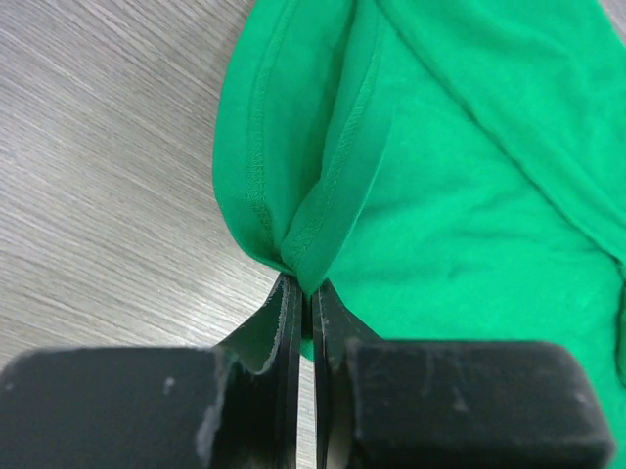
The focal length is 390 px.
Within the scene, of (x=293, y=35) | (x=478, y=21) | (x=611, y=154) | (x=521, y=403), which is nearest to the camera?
(x=521, y=403)

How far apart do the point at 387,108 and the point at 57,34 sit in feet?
0.608

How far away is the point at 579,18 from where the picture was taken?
270mm

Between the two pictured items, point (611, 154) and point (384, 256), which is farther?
point (611, 154)

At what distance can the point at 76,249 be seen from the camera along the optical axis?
21.3 cm

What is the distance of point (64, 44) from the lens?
191 millimetres

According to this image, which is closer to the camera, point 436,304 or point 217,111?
point 217,111

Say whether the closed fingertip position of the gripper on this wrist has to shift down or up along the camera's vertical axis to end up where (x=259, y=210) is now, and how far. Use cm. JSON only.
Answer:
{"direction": "up", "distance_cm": 3.2}

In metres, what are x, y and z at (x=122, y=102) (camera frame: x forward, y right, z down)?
(0.205, -0.103, -0.072)

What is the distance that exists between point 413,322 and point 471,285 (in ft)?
0.183

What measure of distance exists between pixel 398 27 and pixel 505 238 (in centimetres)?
17.2

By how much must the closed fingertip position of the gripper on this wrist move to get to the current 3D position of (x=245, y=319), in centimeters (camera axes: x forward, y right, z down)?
(10.2, -4.1, 3.6)

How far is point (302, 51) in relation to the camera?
8.87 inches

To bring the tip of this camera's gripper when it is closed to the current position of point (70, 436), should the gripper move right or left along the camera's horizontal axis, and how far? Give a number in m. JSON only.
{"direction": "left", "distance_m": 0.016}

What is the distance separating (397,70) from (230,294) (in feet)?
0.588

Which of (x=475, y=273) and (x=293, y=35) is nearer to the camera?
(x=293, y=35)

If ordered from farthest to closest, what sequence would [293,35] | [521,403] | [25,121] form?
[293,35] > [25,121] > [521,403]

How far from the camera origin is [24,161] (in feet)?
0.645

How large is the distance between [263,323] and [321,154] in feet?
0.535

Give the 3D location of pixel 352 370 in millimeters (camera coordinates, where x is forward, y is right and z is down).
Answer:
(37, 4, 13)

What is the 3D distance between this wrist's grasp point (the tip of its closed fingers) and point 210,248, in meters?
0.105

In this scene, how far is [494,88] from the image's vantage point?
26.2 centimetres

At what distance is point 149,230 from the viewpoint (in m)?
0.222

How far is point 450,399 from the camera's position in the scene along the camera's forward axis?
32mm

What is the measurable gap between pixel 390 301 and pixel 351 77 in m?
0.150

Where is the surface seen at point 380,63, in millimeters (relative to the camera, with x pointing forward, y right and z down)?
(240, 42, -109)

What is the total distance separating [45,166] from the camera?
0.200 meters
